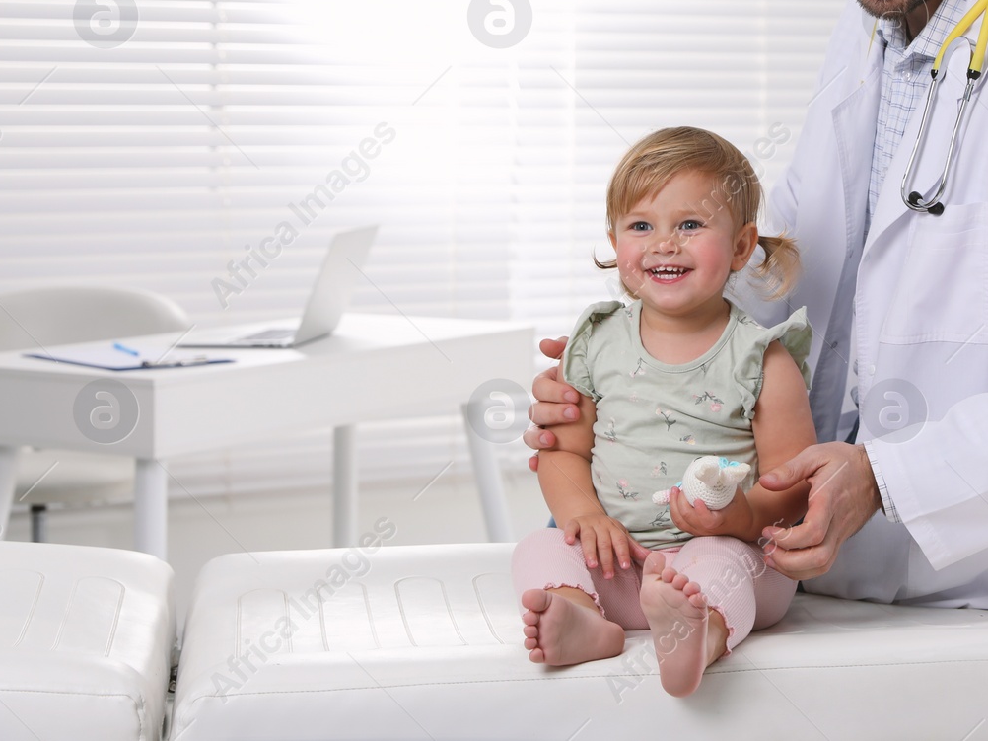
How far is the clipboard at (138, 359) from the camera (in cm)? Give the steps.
Edge pixels: (25, 355), (234, 360)
Real span ≈ 37.3 cm
Apparent span = √((234 − 25)² + (360 − 355)²) = 209 px
Focal length ≈ 1390 px
Distance from the camera = focal length × real span ÷ apparent span = 1390 × 37.3 ÷ 209 = 248.1 cm
